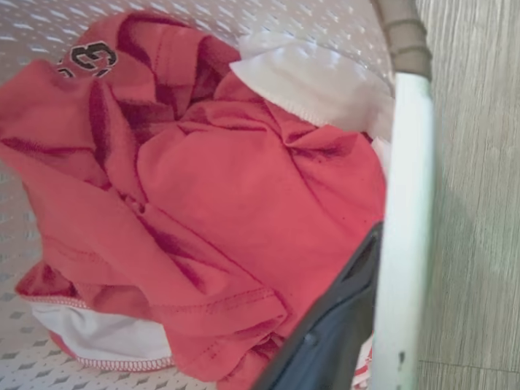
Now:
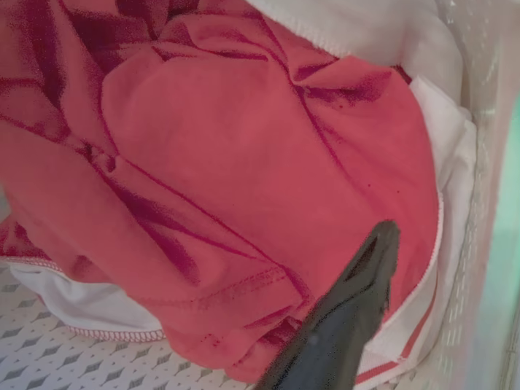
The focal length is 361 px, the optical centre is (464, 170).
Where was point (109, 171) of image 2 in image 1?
[141, 213]
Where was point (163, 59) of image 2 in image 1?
[185, 133]
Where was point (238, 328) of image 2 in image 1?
[233, 339]
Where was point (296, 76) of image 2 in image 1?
[287, 141]
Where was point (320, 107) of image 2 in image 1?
[304, 162]
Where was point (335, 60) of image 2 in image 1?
[316, 129]
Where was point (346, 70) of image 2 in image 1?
[324, 135]
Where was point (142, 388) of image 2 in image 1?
out of view
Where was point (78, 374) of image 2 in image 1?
out of view
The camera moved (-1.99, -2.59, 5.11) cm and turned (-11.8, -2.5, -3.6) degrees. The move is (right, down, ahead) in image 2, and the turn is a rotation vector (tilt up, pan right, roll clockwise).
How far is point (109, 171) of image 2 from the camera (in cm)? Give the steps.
In image 1: (141, 213)
Lens distortion: too large to triangulate
Estimated depth ~ 13.7 cm
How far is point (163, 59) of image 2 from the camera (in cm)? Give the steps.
In image 1: (185, 133)
Lens distortion: too large to triangulate
Estimated depth ~ 14.9 cm
